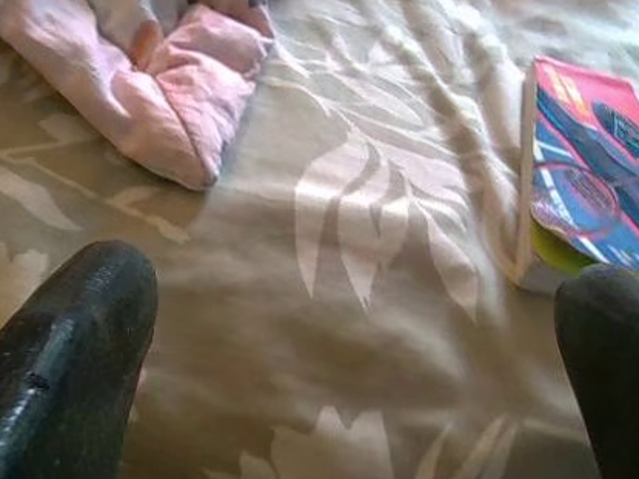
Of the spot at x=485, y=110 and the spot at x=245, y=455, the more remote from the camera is the spot at x=485, y=110.
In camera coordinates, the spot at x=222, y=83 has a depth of 27.3 centimetres.
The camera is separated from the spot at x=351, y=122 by 29.4 centimetres.
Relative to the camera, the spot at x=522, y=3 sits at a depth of 38.5 centimetres.
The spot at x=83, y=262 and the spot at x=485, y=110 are 26.3 centimetres apart.
